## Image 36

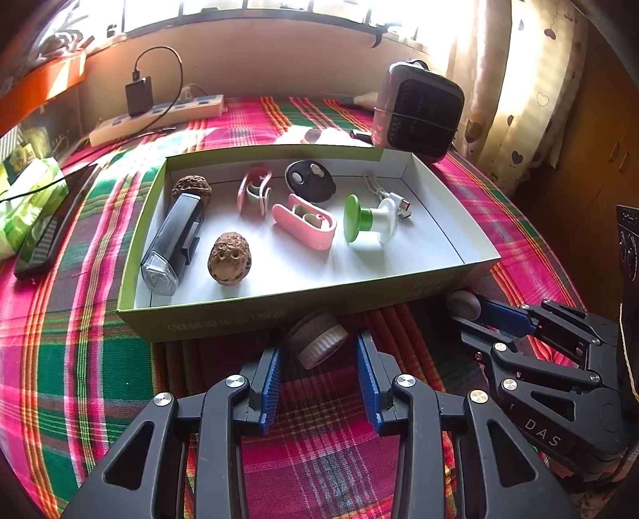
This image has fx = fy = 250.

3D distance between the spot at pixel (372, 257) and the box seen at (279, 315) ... 86 mm
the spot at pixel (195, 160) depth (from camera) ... 172 mm
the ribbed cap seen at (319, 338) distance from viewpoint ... 105 mm
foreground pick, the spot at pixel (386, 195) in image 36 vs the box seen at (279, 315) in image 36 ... the box seen at (279, 315) in image 36
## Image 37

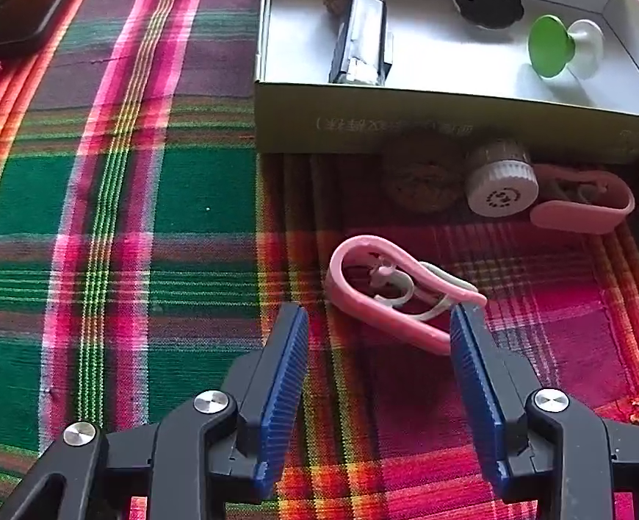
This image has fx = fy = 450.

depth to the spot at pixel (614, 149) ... 168 mm
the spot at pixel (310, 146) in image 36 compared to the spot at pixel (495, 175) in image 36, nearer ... the spot at pixel (310, 146) in image 36
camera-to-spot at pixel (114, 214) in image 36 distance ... 161 mm
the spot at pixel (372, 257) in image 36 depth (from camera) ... 172 mm
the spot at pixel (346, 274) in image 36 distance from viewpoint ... 159 mm
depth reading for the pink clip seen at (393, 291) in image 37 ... 138 mm
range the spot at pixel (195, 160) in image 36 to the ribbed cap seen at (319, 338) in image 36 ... 174 mm
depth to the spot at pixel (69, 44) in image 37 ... 189 mm
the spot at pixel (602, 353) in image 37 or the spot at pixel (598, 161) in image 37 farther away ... the spot at pixel (598, 161) in image 37
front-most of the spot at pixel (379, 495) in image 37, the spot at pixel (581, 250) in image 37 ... the spot at pixel (379, 495) in image 37
